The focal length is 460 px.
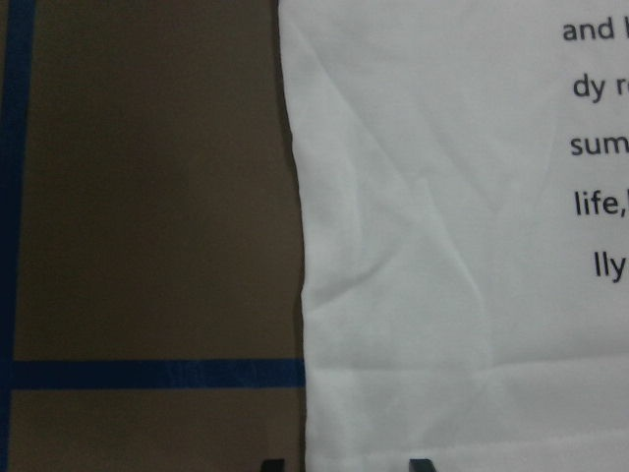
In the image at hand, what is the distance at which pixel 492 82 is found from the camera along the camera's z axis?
172mm

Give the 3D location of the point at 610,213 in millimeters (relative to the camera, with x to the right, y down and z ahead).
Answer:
(109, -9, 168)

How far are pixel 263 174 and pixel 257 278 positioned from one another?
0.038 meters

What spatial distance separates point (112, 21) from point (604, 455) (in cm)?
23.9

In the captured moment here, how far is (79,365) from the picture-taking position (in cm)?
16.0

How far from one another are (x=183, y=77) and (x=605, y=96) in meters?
0.159

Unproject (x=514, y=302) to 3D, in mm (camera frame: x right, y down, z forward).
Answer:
(72, 23, 165)

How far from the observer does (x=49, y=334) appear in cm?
16.1

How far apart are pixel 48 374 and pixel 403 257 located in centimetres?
13.2

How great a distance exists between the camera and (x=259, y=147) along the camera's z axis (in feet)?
0.554

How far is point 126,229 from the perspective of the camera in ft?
0.541

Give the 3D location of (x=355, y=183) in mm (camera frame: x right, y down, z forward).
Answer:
(15, -20, 167)

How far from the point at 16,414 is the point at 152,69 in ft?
0.435

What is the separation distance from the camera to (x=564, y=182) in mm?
169

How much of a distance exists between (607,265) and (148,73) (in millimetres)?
183

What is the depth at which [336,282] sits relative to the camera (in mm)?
164

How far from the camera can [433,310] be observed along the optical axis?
0.537 ft

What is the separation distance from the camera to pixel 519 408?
16.2 cm
